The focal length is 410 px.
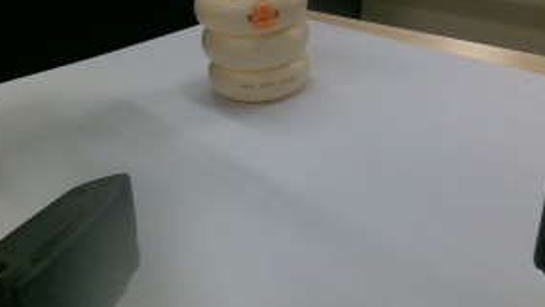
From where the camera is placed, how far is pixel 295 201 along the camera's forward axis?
0.872 feet

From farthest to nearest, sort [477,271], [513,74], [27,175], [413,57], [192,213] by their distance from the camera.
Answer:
1. [413,57]
2. [513,74]
3. [27,175]
4. [192,213]
5. [477,271]

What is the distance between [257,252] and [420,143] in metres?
0.154

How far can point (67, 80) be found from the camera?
1.664 ft

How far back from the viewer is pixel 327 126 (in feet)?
1.124

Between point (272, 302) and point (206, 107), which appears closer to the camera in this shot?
point (272, 302)

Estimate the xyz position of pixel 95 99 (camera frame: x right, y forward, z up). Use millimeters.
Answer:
(-185, 445, 57)

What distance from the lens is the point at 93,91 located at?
0.466 metres

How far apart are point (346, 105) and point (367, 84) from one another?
0.049m

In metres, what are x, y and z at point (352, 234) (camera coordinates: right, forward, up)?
(0.046, 0.236, -0.047)

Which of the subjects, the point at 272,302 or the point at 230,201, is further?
the point at 230,201

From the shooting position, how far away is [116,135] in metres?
0.371

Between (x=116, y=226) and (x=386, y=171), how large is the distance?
227mm

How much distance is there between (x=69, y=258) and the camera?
67mm

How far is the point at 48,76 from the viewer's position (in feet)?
1.719

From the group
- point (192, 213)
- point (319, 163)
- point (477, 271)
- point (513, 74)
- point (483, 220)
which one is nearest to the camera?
point (477, 271)

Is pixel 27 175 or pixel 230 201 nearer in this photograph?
pixel 230 201

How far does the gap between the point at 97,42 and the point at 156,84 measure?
514 millimetres

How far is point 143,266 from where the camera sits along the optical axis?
0.236 meters

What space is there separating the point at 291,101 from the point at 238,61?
0.202 feet

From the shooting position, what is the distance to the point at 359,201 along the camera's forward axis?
25.8 centimetres

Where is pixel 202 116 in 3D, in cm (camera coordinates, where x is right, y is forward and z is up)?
(-6.4, 38.3, 3.4)

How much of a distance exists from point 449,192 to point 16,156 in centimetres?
34.8
